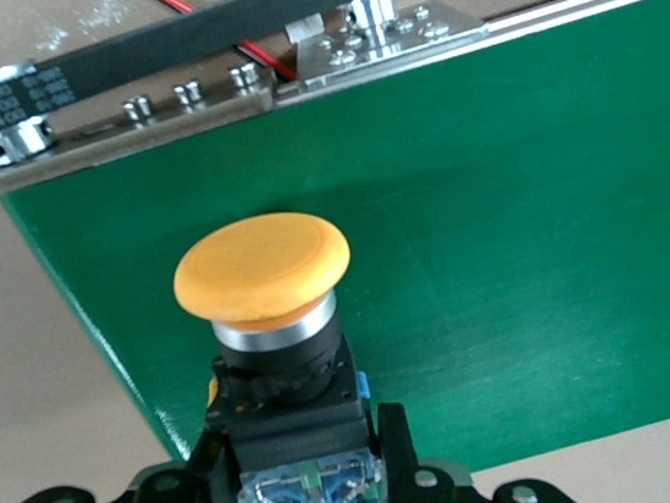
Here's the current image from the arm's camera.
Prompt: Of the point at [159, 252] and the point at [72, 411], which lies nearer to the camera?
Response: point at [159, 252]

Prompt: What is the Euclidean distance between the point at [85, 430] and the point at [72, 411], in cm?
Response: 1.3

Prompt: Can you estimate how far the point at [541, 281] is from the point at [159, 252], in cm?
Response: 11.1

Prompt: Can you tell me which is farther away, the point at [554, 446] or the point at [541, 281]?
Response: point at [554, 446]

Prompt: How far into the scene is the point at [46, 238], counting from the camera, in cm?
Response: 15.1

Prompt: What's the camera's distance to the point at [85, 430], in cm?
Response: 27.7

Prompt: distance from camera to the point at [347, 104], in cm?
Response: 13.6

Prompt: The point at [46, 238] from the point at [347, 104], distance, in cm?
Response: 8.8

